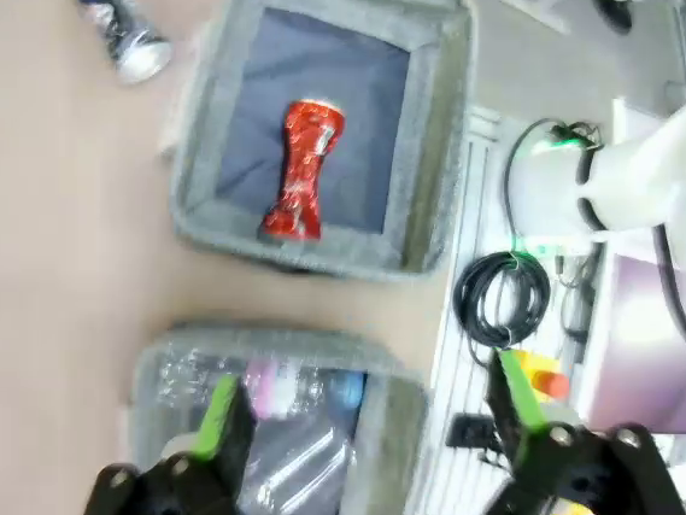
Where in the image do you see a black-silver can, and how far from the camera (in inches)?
[119, 30], 11.6 in

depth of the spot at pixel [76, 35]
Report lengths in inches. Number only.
12.8

